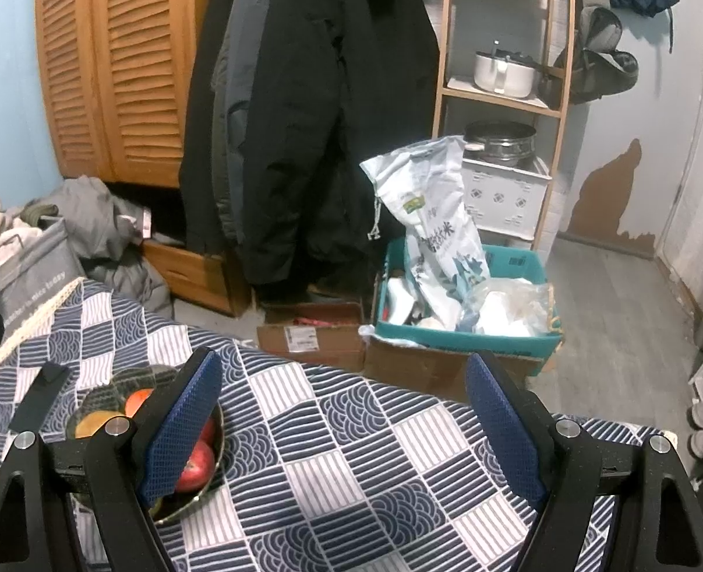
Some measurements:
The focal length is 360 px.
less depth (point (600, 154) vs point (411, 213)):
point (411, 213)
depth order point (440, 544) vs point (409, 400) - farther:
point (409, 400)
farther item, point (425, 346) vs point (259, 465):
point (425, 346)
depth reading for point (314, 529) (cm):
33.0
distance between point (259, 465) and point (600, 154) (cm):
168.4
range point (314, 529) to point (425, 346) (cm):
37.0
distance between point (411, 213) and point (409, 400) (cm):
30.7
